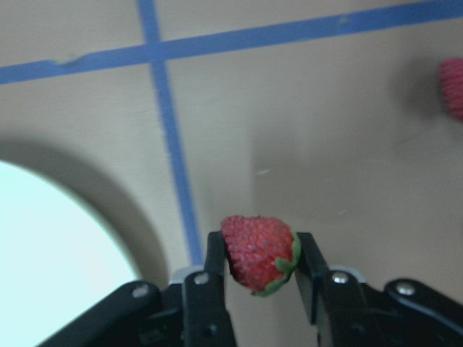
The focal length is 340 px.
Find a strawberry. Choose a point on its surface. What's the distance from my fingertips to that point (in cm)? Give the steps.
Where the fingertips would meet: at (261, 254), depth ≈ 15.9 cm
Strawberry: at (262, 245), depth ≈ 13.7 cm
Ahead = object depth - fingertip depth = 13.7 - 15.9 = -2.2 cm
Right of the fingertips ≈ -0.1 cm
Down from the fingertips ≈ -0.9 cm
Straight-line distance = √(ahead² + right² + down²) = √((-2.2)² + (-0.1)² + (-0.9)²) = 2.4 cm
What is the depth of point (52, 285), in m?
0.21
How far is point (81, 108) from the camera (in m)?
0.19
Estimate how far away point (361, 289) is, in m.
0.10
